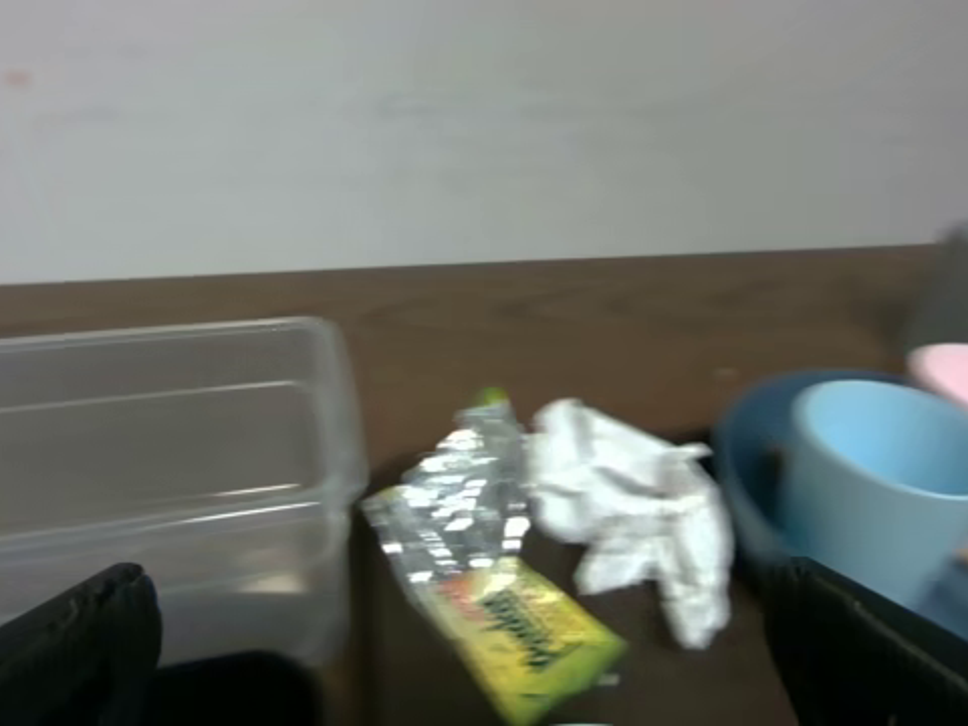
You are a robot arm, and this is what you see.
Q1. Relative to where the hand is now, is the light-blue cup at (898, 513) left or right?
A1. right

Q2. Could you estimate how far the light-blue cup at (898, 513) is from the camera? Answer in centimetres.
A2. Looks like 23.7 cm.

